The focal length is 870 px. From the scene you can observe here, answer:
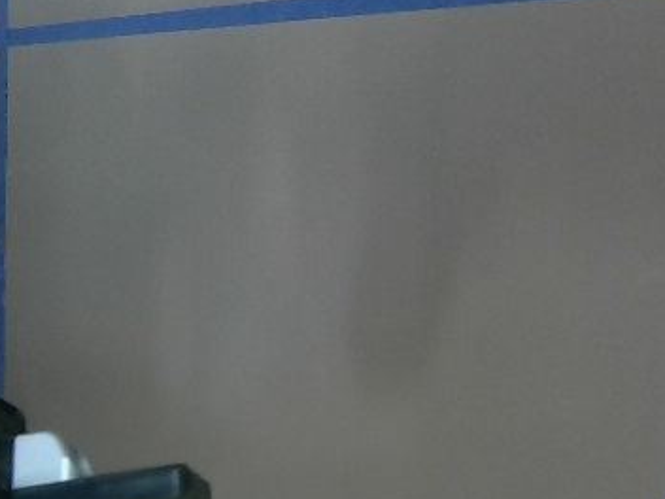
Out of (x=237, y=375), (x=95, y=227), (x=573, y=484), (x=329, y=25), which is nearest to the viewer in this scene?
(x=573, y=484)

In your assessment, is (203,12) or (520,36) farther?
(203,12)

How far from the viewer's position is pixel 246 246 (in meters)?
0.415

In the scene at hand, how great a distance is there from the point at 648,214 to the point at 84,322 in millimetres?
310

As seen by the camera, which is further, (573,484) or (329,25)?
(329,25)

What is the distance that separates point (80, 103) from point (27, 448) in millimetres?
279

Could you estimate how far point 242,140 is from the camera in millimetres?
413

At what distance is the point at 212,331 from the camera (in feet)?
1.410

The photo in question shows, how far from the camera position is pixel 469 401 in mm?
352

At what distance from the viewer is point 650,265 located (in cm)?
31.0

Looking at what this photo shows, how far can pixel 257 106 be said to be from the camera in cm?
40.7

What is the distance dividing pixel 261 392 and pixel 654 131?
8.28 inches

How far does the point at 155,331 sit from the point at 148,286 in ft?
0.079

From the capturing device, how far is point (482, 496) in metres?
0.350

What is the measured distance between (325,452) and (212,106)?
17.3 centimetres

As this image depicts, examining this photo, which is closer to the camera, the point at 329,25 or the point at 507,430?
the point at 507,430

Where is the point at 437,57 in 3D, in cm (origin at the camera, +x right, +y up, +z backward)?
(4.2, 7.7, -35.3)

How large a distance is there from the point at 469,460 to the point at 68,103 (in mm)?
292

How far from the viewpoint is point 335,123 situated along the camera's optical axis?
0.383 meters

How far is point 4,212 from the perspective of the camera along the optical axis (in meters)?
0.521

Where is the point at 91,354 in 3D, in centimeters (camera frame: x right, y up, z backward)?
(-13.5, -5.9, -48.3)

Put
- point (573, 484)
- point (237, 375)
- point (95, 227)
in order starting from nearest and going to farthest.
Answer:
point (573, 484), point (237, 375), point (95, 227)

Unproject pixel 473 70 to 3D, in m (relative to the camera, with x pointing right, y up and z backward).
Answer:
(0.055, 0.070, -0.345)
